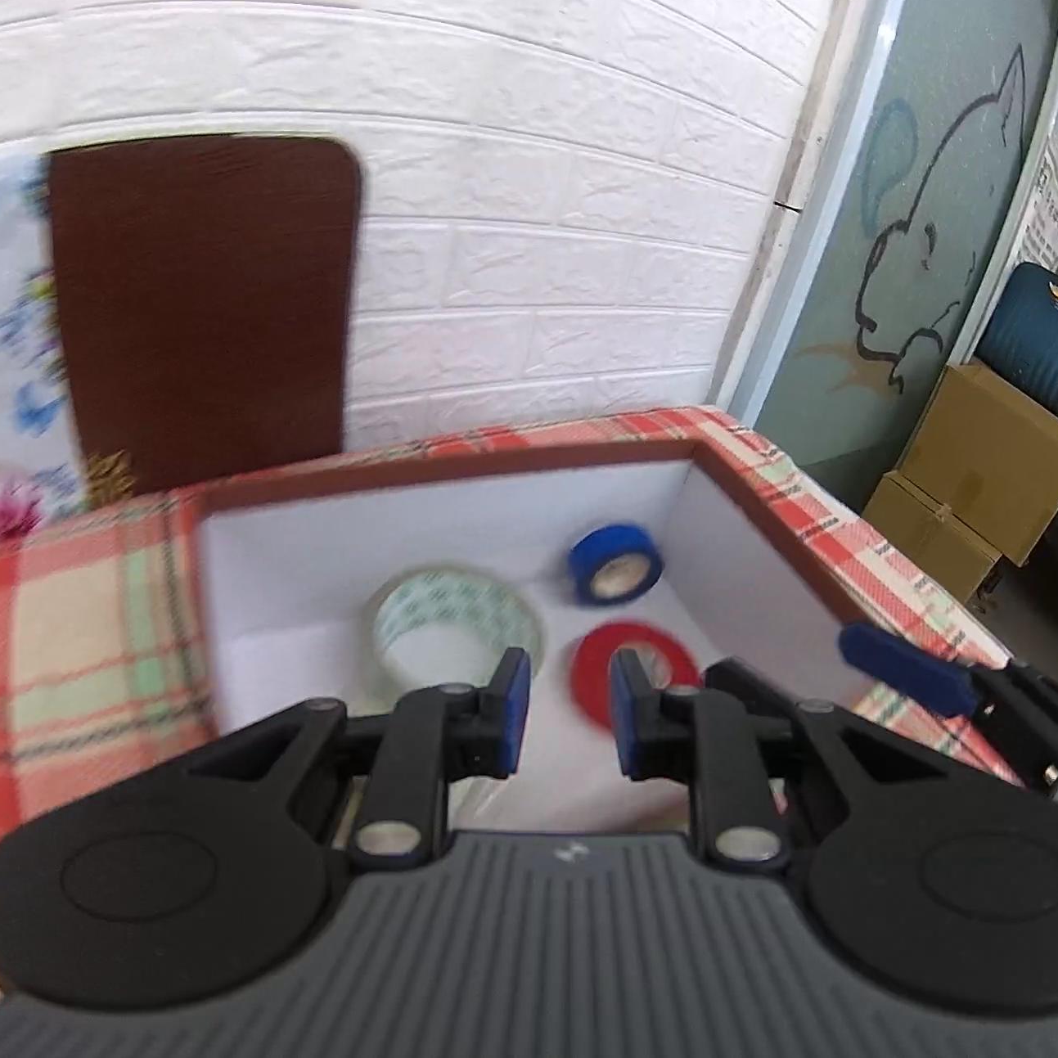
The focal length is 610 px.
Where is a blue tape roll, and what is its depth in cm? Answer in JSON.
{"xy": [614, 565], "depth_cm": 36.1}
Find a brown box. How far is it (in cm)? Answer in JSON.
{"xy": [987, 453], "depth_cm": 104.5}
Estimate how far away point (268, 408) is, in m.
0.388
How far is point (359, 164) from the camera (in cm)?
32.9
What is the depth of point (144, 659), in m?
0.262
